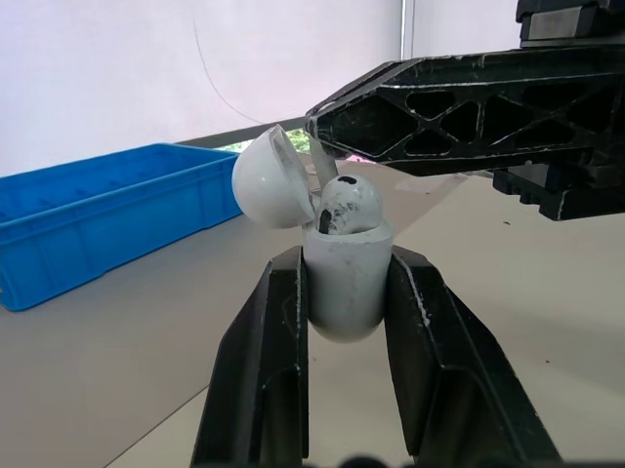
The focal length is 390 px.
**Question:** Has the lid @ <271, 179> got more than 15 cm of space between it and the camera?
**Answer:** no

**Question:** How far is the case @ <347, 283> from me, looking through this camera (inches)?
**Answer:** 3.1 in

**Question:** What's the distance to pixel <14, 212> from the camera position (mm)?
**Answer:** 460 mm

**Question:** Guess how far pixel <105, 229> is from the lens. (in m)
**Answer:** 0.383 m

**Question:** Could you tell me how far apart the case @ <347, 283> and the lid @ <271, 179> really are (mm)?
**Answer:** 26 mm

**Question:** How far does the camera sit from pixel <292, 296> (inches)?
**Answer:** 2.8 in

